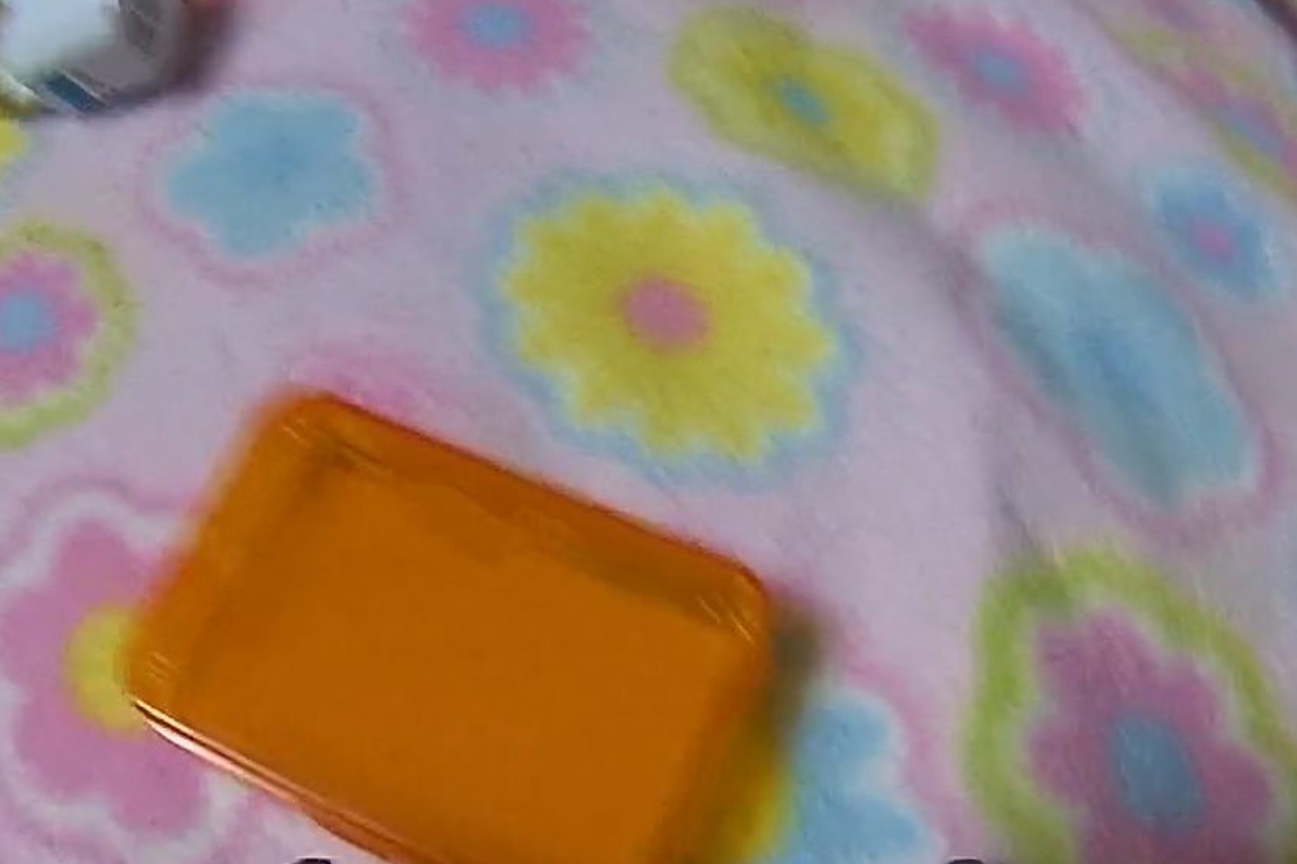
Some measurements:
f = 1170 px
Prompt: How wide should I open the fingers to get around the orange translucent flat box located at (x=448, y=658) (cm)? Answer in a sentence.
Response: The breadth of the orange translucent flat box located at (x=448, y=658) is about 6.1 cm.

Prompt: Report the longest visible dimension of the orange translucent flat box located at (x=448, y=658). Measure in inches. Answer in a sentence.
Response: The length of the orange translucent flat box located at (x=448, y=658) is about 3.8 in.

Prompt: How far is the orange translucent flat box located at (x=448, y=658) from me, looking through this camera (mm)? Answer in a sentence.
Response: The orange translucent flat box located at (x=448, y=658) lies at roughly 171 mm from the camera.

